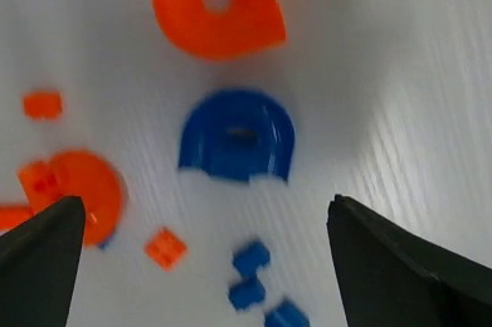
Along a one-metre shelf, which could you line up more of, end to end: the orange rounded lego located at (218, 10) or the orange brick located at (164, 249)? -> The orange brick
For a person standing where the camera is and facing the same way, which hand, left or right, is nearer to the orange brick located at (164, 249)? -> Left
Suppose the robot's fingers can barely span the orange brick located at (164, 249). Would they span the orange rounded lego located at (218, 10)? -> No
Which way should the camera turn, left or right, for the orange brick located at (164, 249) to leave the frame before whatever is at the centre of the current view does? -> Right
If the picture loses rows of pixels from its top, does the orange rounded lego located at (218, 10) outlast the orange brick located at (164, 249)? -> No
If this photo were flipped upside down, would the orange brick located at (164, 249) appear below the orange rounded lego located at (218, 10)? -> No
